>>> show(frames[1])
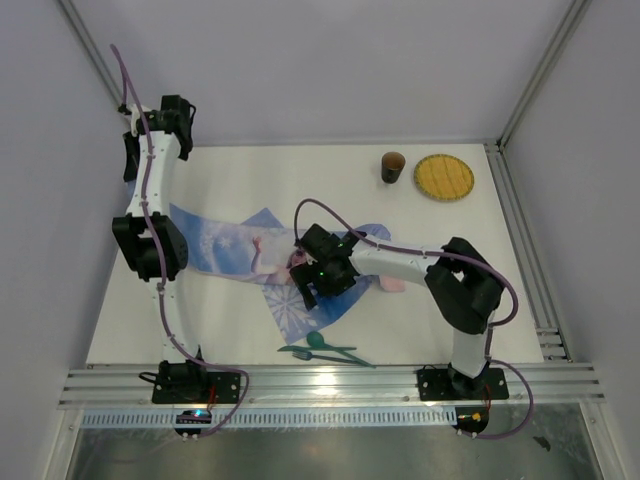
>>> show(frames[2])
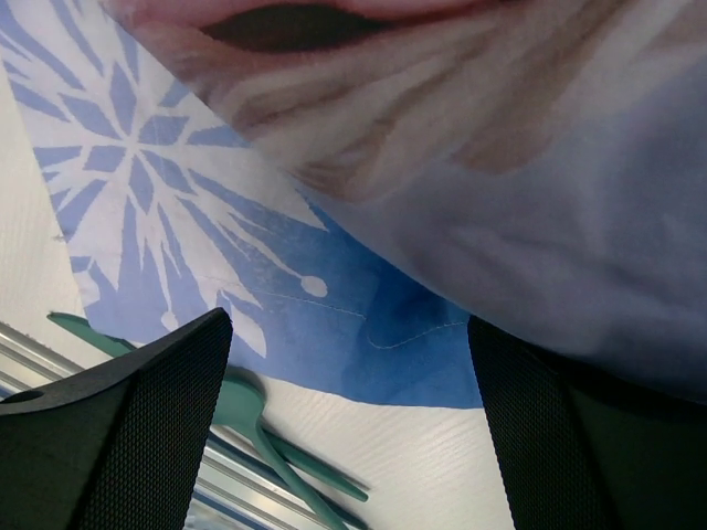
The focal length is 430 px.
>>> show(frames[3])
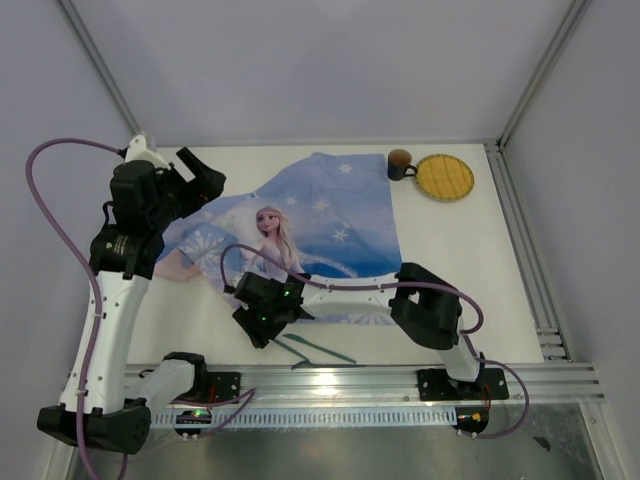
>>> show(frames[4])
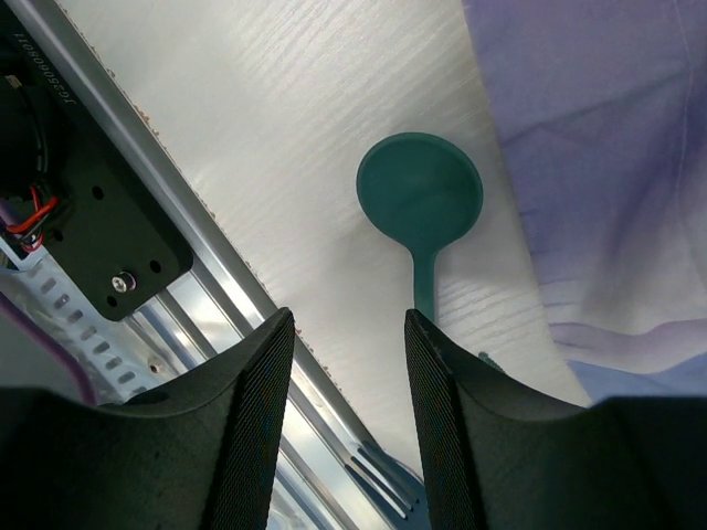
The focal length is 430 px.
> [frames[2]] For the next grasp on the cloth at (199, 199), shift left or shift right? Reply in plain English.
The cloth at (199, 199) lies to the gripper's left.
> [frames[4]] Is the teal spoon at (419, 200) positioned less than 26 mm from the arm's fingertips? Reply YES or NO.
NO.
